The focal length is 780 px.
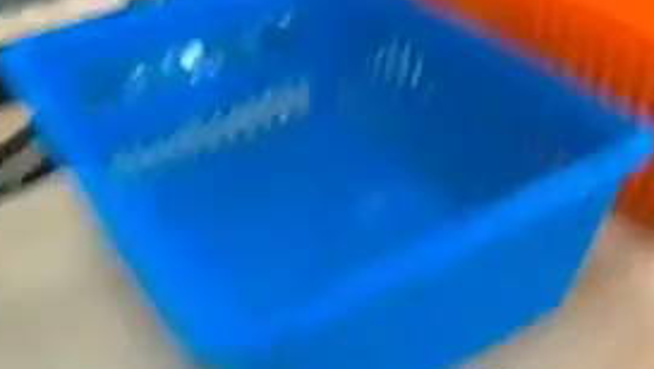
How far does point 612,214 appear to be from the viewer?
24.6 centimetres

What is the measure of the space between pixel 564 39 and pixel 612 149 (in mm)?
56

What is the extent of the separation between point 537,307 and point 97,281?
133mm

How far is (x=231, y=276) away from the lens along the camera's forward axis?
0.239 meters

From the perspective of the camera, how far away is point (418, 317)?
0.164 m

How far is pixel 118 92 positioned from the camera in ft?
0.860

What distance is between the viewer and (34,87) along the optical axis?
0.779 feet

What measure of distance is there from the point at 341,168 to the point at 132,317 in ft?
0.293

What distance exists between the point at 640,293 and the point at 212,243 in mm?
132

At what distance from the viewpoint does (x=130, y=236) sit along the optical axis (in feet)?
0.563

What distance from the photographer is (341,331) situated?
0.147 metres

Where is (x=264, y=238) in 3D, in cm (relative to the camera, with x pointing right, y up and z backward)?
(-1.9, -1.8, -25.2)

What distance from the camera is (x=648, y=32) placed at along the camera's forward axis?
0.197 meters

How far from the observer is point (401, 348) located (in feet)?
0.559

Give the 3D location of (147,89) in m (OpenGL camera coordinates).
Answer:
(-0.058, 0.030, -0.268)

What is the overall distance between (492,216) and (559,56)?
9.1cm

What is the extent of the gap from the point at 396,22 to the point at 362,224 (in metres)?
0.067

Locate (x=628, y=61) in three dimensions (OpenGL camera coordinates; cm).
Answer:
(8.1, 3.3, -20.6)
